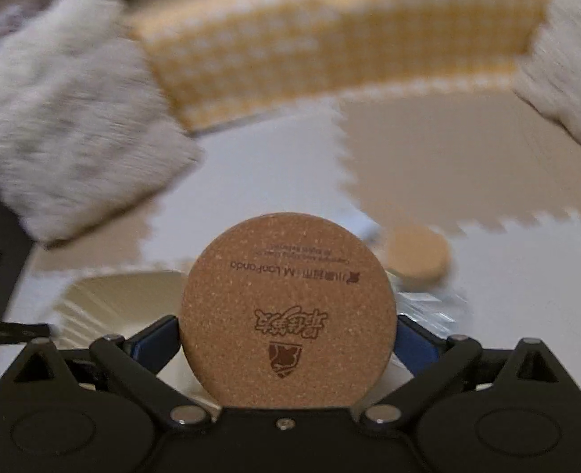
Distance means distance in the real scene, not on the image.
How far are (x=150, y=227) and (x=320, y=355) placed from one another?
0.399 m

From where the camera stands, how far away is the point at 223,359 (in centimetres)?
12.1

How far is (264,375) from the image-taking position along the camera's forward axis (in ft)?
0.391

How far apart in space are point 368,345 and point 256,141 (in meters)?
0.443

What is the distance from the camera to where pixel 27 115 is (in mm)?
346

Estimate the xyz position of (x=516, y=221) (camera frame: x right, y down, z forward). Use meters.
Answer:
(0.248, -0.016, 0.304)

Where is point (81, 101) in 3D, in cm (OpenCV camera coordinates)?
(-29.4, -18.9, 37.3)

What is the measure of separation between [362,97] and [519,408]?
535mm

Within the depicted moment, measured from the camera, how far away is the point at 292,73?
0.475m

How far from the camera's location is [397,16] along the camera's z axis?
1.217ft

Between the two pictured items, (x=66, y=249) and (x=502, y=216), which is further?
(x=66, y=249)

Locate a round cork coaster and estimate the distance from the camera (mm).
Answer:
(287,311), 125 mm

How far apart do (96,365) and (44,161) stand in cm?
47.2

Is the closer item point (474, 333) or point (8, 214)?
point (474, 333)

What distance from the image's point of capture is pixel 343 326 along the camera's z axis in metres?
0.123

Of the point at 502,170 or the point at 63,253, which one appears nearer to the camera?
the point at 502,170

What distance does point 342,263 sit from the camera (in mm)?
130

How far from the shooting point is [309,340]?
0.401 ft
